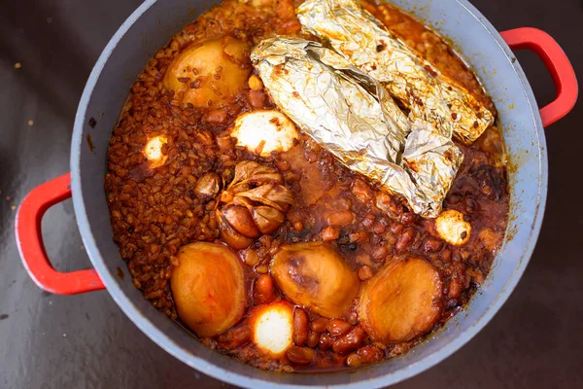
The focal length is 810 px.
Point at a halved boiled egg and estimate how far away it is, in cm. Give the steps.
Position in the image: (264, 131)
Endpoints: (233, 129), (298, 134)
Size in the image = sqrt((298 - 233)^2 + (134 - 129)^2) = 65 px
Physical size ≈ 4.5 cm
Depth = focal length * physical size / size in the image = 810 * 4.5 / 65 = 56.1 cm
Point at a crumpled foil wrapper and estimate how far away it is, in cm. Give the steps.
Position in the image: (358, 121)
Endpoints: (258, 45), (447, 191)
Size in the image = sqrt((447 - 258)^2 + (191 - 45)^2) = 239 px
Physical size ≈ 16.2 cm
Depth = focal length * physical size / size in the image = 810 * 16.2 / 239 = 54.9 cm
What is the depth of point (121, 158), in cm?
55.9
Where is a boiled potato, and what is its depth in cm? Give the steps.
Position in the image: (208, 288)
Endpoints: (201, 242), (215, 335)
Size in the image = sqrt((215 - 201)^2 + (335 - 242)^2) = 94 px
Physical size ≈ 6.2 cm
Depth = focal length * physical size / size in the image = 810 * 6.2 / 94 = 53.4 cm
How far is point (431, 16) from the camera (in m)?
0.591
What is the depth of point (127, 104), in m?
0.574
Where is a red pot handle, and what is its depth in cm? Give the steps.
Position in the image: (37, 246)
Endpoints: (33, 189), (63, 294)
Size in the image = sqrt((63 - 33)^2 + (294 - 189)^2) = 109 px
Physical size ≈ 6.8 cm
Depth = focal length * physical size / size in the image = 810 * 6.8 / 109 = 50.5 cm
